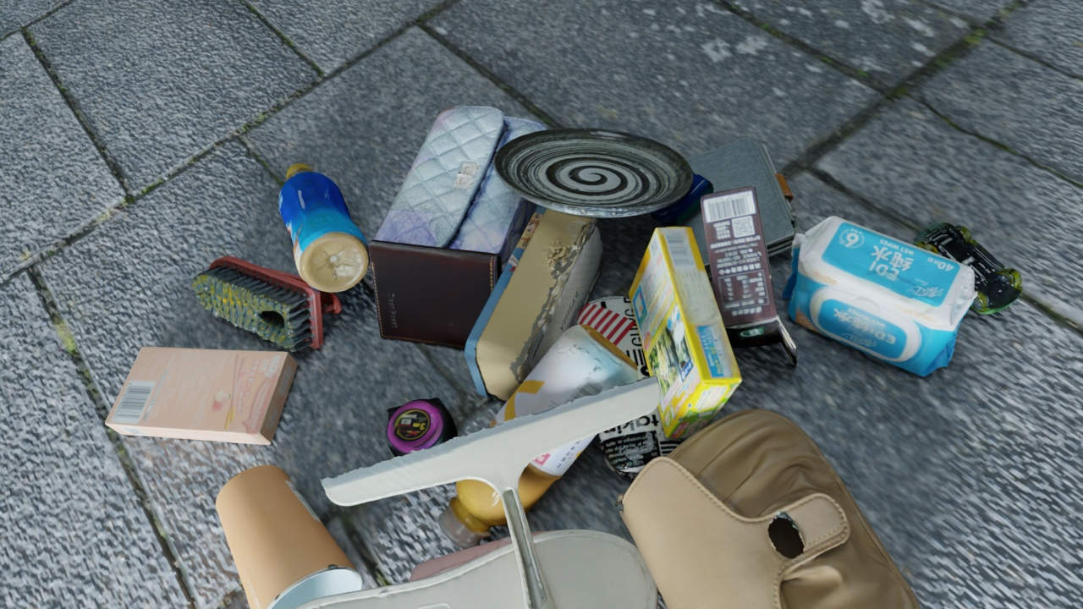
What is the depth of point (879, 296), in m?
0.583
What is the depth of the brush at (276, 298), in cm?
74.7
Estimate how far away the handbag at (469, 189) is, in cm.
75.9
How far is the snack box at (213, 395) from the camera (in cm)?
71.1
